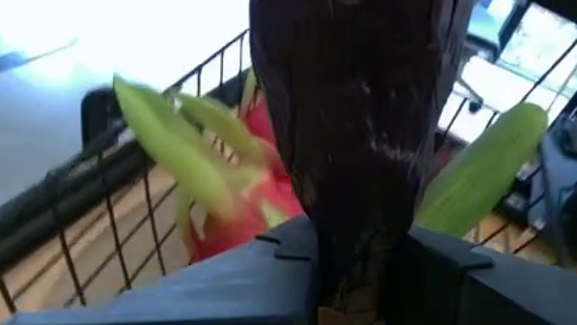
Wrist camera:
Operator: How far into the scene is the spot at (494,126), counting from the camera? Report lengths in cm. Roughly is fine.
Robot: 30 cm
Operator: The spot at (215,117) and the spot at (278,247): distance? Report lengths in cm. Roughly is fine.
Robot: 14 cm
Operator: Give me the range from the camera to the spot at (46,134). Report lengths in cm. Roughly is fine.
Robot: 156 cm
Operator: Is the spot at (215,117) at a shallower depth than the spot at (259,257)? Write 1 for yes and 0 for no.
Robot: 0
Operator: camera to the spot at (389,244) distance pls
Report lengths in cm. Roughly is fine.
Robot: 8 cm
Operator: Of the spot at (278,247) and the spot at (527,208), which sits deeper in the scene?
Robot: the spot at (527,208)
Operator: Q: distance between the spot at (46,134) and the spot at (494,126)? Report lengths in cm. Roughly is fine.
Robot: 158 cm
